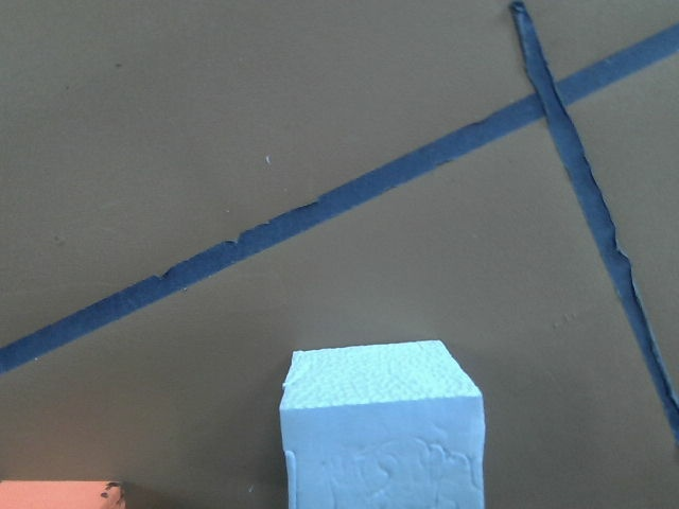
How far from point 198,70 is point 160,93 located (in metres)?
0.017

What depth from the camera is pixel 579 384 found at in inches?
7.94

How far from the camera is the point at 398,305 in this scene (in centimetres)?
19.6

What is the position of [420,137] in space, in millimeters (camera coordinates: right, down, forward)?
(31, -46, 190)

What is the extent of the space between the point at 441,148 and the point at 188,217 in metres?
0.101

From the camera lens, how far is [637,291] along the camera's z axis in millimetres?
197

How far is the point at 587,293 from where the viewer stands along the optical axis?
198 millimetres

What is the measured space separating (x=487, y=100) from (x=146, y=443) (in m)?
0.192

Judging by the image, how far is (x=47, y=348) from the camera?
0.196 m

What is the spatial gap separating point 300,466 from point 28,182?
14.7 centimetres

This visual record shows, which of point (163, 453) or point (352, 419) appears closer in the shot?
point (352, 419)

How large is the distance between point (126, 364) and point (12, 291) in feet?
0.173

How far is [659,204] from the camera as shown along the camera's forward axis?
194mm

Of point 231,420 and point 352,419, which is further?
point 231,420

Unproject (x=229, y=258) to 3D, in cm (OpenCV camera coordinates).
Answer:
(-4.3, 0.0, 19.3)

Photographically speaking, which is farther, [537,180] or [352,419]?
[537,180]

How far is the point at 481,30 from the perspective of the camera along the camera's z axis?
0.186m

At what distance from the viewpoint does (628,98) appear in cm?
18.9

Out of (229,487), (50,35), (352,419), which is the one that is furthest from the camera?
(229,487)

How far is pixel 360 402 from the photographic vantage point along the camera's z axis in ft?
0.463

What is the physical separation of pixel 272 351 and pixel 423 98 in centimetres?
11.5

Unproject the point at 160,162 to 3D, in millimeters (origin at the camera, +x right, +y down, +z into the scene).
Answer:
(-69, -36, 189)

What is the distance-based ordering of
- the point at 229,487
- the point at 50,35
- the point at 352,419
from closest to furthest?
the point at 352,419
the point at 50,35
the point at 229,487
